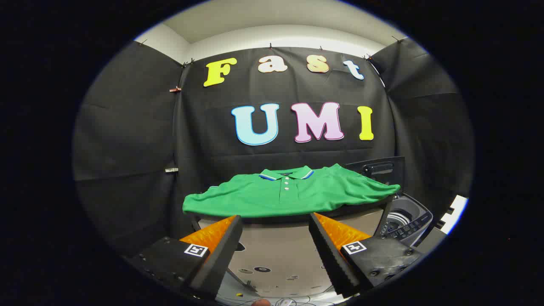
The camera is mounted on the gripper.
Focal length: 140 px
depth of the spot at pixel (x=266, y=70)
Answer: 87.8cm
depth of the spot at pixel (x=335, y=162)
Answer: 93.1cm
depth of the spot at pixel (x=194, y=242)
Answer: 7.1cm
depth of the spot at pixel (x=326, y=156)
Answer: 93.0cm
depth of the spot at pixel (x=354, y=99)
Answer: 88.4cm
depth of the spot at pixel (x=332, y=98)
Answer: 89.2cm
